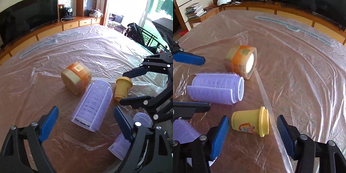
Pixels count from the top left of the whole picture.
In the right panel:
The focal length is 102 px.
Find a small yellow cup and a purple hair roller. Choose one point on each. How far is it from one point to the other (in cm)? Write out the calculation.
Small yellow cup: at (250, 121), depth ≈ 10.7 cm
Purple hair roller: at (217, 88), depth ≈ 11.5 cm
Offset in the image plane ≈ 5.4 cm
Depth offset = 11.5 − 10.7 = 0.8 cm
Straight-line distance = √(offset in the image plane² + depth offset²) = √(5.4² + 0.8²) = 5.5 cm
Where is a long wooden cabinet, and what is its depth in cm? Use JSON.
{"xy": [308, 18], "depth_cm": 98.3}
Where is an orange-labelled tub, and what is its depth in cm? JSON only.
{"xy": [242, 61], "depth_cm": 12.8}
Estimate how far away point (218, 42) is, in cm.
21.1
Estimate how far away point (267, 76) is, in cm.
16.3
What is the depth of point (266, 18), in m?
0.268
